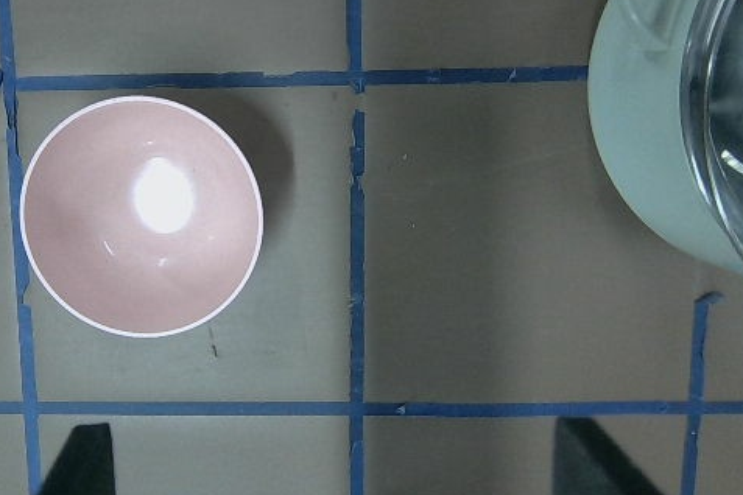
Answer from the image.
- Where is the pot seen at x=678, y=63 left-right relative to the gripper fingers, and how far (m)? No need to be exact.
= 0.19 to the right
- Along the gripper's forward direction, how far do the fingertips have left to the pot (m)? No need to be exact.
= 0.20
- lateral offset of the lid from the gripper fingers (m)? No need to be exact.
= 0.26 to the right
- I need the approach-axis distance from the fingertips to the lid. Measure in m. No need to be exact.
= 0.28
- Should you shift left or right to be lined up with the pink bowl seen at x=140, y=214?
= left
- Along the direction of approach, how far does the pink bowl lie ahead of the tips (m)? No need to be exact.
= 0.34
